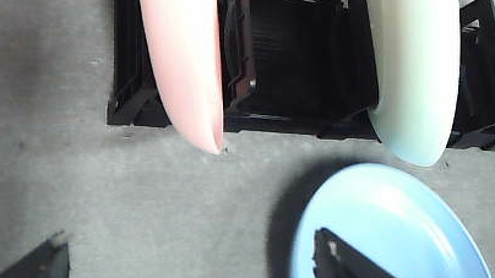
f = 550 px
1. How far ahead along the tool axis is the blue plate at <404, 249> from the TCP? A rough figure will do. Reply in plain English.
Estimated 0.26 m.
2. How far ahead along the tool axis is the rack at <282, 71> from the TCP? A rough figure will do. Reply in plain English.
Estimated 0.32 m.
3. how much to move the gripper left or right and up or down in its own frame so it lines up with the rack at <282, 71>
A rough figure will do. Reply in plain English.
Go 0.07 m to the right and 0.05 m down.
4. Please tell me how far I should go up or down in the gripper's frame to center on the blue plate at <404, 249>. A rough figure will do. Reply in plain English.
That's 0.18 m down, gripper frame.
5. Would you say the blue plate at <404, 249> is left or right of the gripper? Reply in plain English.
Right, that's it.
